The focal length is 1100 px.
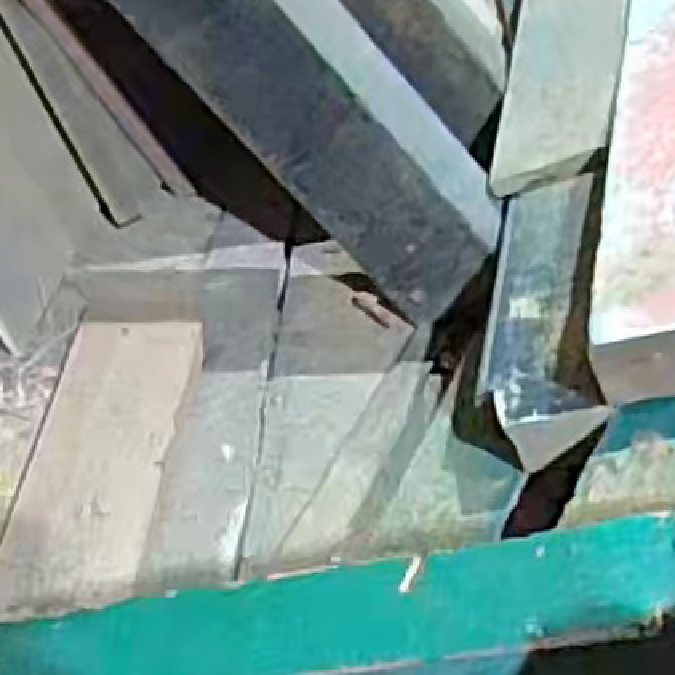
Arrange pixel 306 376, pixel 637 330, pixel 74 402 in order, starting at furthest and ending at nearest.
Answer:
pixel 306 376
pixel 74 402
pixel 637 330

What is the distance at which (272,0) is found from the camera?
2.583 feet

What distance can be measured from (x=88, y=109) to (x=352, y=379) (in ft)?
1.144

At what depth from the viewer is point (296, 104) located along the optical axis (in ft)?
2.764

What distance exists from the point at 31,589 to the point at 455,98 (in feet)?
1.842

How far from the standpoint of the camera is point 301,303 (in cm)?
98.1

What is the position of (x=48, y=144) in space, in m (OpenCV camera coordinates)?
(-0.259, -0.173, 0.972)

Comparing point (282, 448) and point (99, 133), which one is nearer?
point (282, 448)

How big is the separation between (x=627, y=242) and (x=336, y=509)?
11.64 inches

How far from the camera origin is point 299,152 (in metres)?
0.871

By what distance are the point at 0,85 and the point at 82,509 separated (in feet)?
1.256

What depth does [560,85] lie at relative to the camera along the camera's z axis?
3.200 feet

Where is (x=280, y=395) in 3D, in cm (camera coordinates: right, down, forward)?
(-4.8, 4.9, 91.8)

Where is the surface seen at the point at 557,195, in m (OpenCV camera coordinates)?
(0.175, -0.113, 0.875)

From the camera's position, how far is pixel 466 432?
2.593ft

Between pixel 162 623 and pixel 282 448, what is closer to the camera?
pixel 162 623

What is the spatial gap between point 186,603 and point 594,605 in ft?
0.633

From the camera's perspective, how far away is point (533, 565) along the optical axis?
1.538ft

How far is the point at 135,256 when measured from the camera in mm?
1055

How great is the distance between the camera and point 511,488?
736 millimetres

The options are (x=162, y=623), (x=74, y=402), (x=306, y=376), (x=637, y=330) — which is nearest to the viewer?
(x=162, y=623)

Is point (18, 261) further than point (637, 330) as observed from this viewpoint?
Yes

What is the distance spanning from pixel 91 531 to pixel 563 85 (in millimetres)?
554
